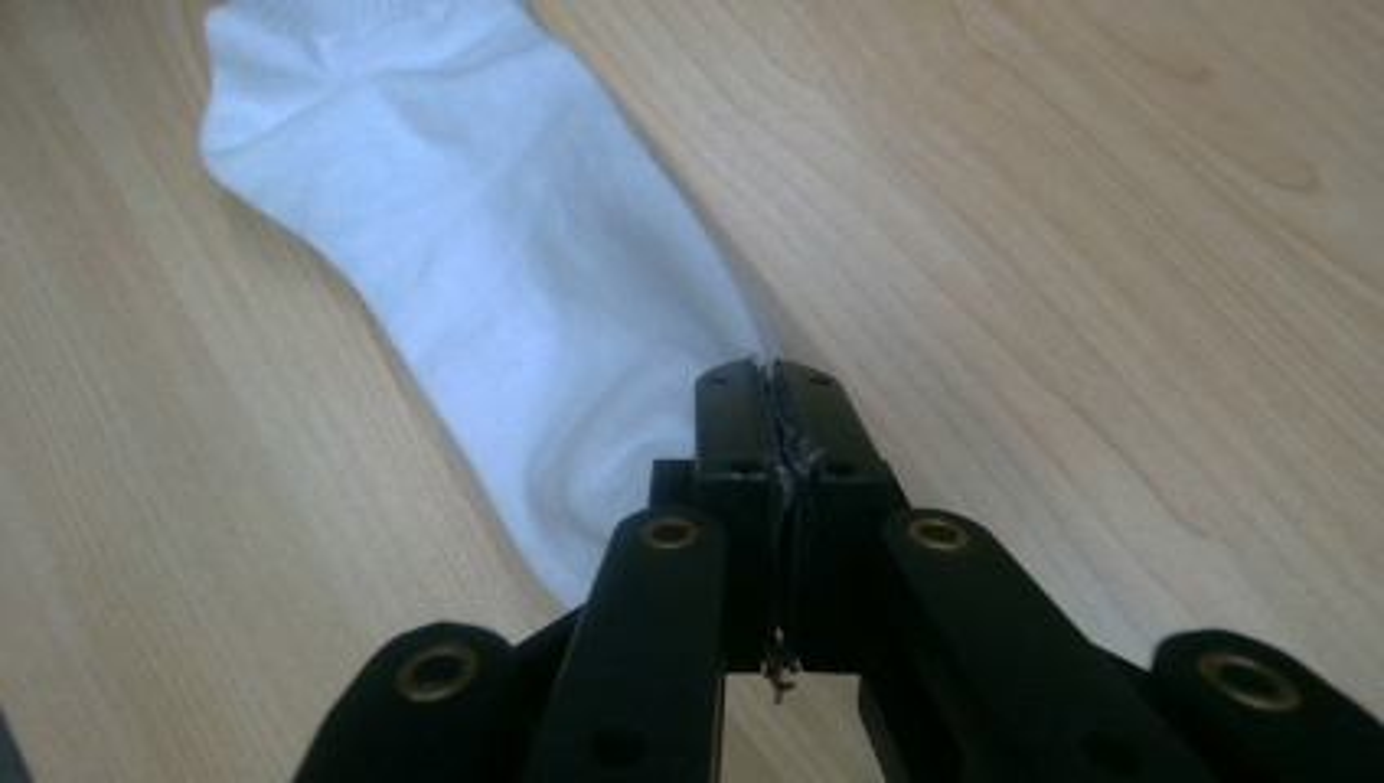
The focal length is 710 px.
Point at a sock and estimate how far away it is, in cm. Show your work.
Location: (416, 128)
Edges: (380, 319), (621, 125)
Size in the image = √((621 - 380)² + (319 - 125)²) = 309 px
Physical size ≈ 8.2 cm
Distance from the camera = focal length · physical size / size in the image = 710 · 8.2 / 309 = 18.8 cm
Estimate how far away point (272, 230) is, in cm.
19.5
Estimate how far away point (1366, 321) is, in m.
0.186
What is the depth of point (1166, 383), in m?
0.182
